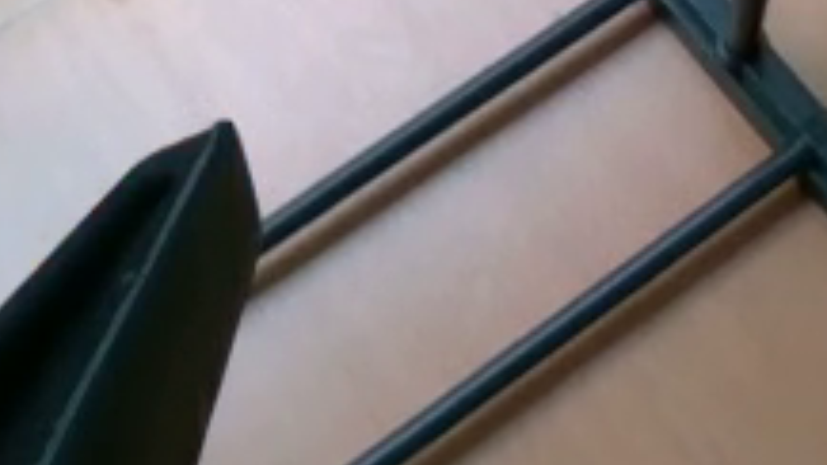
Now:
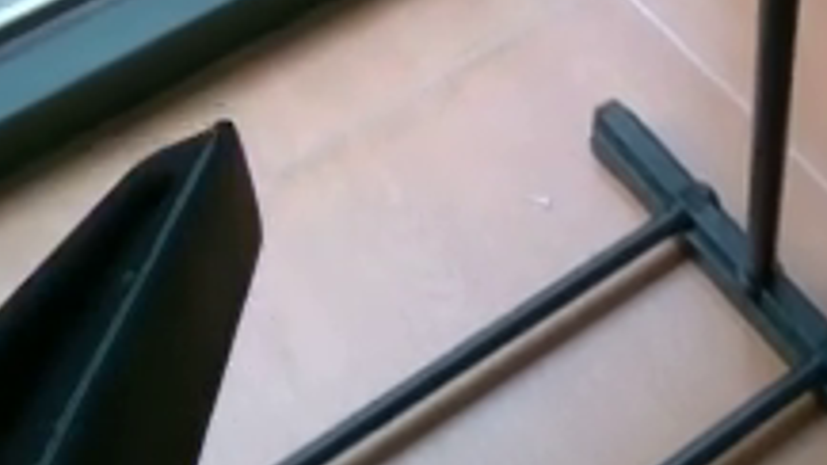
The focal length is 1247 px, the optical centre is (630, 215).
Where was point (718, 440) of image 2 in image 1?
[693, 229]
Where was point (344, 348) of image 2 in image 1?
[279, 121]
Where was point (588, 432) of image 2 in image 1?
[552, 218]
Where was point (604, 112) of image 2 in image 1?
out of view
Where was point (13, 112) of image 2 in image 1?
out of view
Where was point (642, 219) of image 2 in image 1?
out of view
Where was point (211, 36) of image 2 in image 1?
out of view
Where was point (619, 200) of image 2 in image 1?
out of view
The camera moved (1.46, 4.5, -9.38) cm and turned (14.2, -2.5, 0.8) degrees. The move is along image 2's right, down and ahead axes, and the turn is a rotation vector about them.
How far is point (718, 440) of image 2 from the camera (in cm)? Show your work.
Match in image 1: (693, 229)
Lens distortion: small
With the camera's turn undone = (693, 229) rotated by (-14.2, 2.5, -0.8) degrees = (754, 545)
Disparity in y = 545 - 440 = 105 px
Pixels from centre = 545 - 215 = 330 px
Depth = (focal length · move down - pixels from centre · move ahead) / disparity = (1247 · 4.5 - 330 · (-9.38)) / 105 = (5611.5 - (-3095.4)) / 105 = 8706.9 / 105 = 82.9 cm
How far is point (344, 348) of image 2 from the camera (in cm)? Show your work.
Match in image 1: (279, 121)
Lens distortion: small
With the camera's turn undone = (279, 121) rotated by (-14.2, 2.5, -0.8) degrees = (334, 436)
Disparity in y = 436 - 348 = 88 px
Pixels from centre = 436 - 215 = 221 px
Depth = (focal length · move down - pixels from centre · move ahead) / disparity = (1247 · 4.5 - 221 · (-9.38)) / 88 = (5611.5 - (-2072.98)) / 88 = 7684.48 / 88 = 87.3 cm
